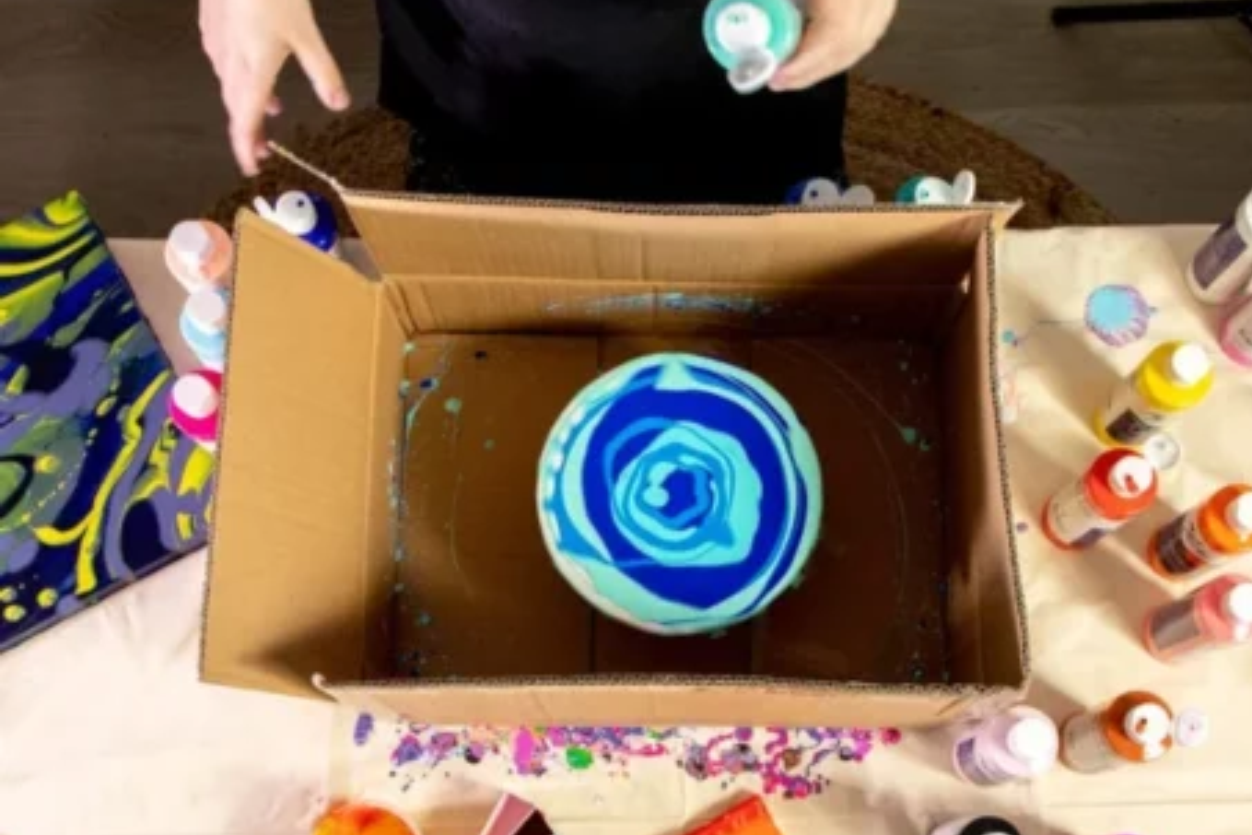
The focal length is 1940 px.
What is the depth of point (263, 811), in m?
1.389
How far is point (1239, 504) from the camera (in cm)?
133.7
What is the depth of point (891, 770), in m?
1.395
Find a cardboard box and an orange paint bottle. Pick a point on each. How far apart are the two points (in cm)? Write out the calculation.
Cardboard box: at (479, 399), depth ~ 145.1 cm
Orange paint bottle: at (1214, 532), depth ~ 135.4 cm
Offset in the image plane ~ 53.4 cm
Depth offset = 145.1 - 135.4 = 9.7 cm
Distance = sqrt(offset in the image plane**2 + depth offset**2) = sqrt(53.4**2 + 9.7**2) = 54.3 cm
